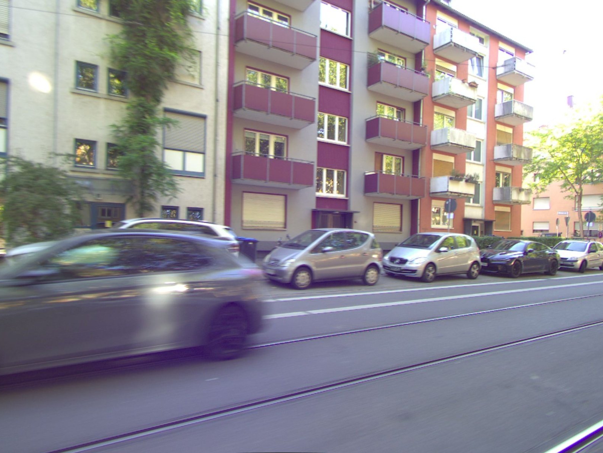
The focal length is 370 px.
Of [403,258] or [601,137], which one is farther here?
[601,137]

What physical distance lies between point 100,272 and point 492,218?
91.5ft

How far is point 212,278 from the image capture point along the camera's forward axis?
161 inches

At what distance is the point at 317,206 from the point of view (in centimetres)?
1843

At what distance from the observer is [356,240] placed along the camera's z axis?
10918 millimetres

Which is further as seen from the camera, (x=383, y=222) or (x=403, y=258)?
(x=383, y=222)

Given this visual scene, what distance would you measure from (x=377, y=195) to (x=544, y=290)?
11738 mm

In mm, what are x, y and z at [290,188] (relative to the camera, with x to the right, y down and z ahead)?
(-553, -1754, 17931)

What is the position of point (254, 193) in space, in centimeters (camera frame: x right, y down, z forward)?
(-217, -144, 1704)

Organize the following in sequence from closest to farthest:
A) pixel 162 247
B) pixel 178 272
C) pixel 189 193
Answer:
pixel 178 272 → pixel 162 247 → pixel 189 193

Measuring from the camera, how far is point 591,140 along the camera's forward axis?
32930mm

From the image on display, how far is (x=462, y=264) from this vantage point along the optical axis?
13.6 meters

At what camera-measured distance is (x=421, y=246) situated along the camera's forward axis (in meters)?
12.5

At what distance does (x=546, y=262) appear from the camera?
16.5m

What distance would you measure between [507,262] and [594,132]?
88.9ft

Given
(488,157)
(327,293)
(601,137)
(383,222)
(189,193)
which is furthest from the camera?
(601,137)

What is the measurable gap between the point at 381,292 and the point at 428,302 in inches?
51.4

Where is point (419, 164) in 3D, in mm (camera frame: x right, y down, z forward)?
(6795, -3427, 21862)

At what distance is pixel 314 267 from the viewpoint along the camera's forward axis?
393 inches

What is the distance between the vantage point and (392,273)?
41.9 ft

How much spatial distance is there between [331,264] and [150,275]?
6.92 metres

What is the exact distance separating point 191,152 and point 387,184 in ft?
34.1

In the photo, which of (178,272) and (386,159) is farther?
(386,159)
